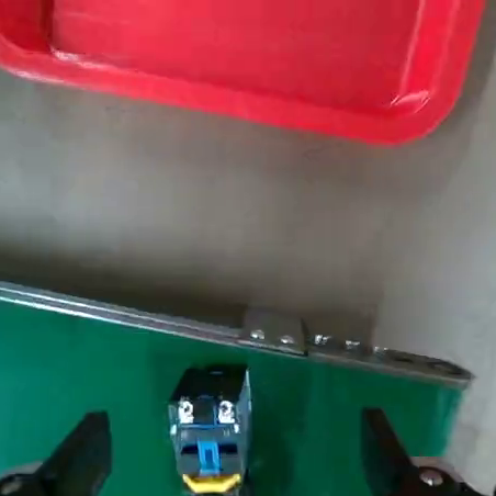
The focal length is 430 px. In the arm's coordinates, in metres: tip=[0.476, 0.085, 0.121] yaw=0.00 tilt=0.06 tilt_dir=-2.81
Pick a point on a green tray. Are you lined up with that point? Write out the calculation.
Green tray: at (6, 373)
Going straight down, the gripper lands at: (251, 363)
Offset right in the image ~ -0.126 m
Offset up in the image ~ -0.008 m
Image right, in the arm's axes = (cos(yaw), sin(yaw)) = (cos(0.00), sin(0.00)) = (1.000, 0.000)
Image up, in the arm's axes = (-sin(yaw), cos(yaw)) = (0.000, 1.000)
Move = offset right * image right + offset up * image up = -0.126 * (1.000, 0.000) + (-0.008) * (0.000, 1.000) = (-0.126, -0.008) m
Goal = tip + move = (0.476, 0.085) + (-0.126, -0.008) = (0.350, 0.077) m
Distance to move = sqrt((-0.126)**2 + (-0.008)**2) = 0.126 m
Lined up (within 0.02 m)? 0.126 >= 0.02, so no
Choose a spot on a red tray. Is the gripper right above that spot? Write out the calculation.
Red tray: at (369, 70)
Going straight down, the gripper lands at: (251, 363)
Offset right in the image ~ 0.064 m
Offset up in the image ~ 0.152 m
Image right, in the arm's axes = (cos(yaw), sin(yaw)) = (cos(0.00), sin(0.00)) = (1.000, 0.000)
Image up, in the arm's axes = (-sin(yaw), cos(yaw)) = (0.000, 1.000)
Move = offset right * image right + offset up * image up = 0.064 * (1.000, 0.000) + 0.152 * (0.000, 1.000) = (0.064, 0.152) m
Goal = tip + move = (0.476, 0.085) + (0.064, 0.152) = (0.540, 0.237) m
Distance to move = sqrt(0.064**2 + 0.152**2) = 0.165 m
Lined up (within 0.02 m)? 0.165 >= 0.02, so no
